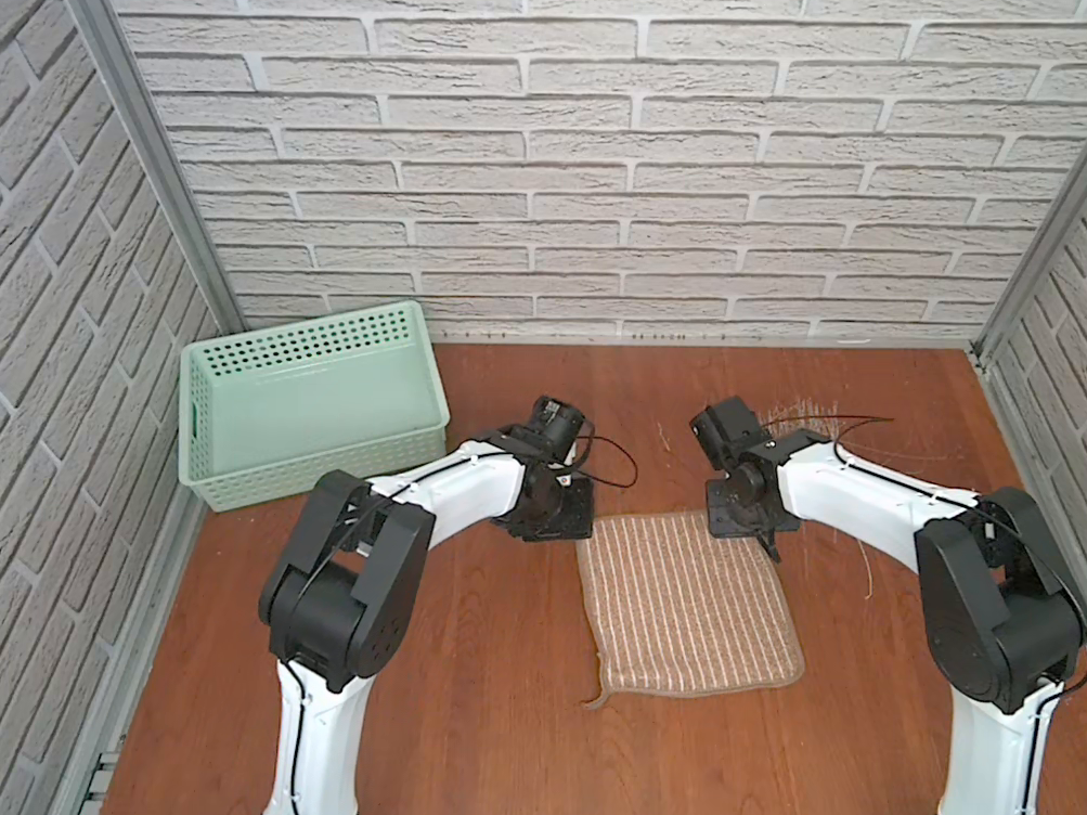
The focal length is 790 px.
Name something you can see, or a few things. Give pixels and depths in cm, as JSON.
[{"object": "mint green perforated plastic basket", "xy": [254, 414], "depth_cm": 115.8}]
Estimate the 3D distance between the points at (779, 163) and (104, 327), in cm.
85.8
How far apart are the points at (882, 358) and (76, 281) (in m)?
1.10
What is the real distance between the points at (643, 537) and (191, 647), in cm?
55.7
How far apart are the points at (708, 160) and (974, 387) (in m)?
0.55
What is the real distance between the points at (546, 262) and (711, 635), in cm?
57.6
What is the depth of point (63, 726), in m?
0.86
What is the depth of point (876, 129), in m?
1.00
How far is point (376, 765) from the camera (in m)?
0.84
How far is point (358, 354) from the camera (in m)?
1.20
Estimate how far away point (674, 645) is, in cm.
92.0
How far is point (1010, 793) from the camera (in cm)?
60.0
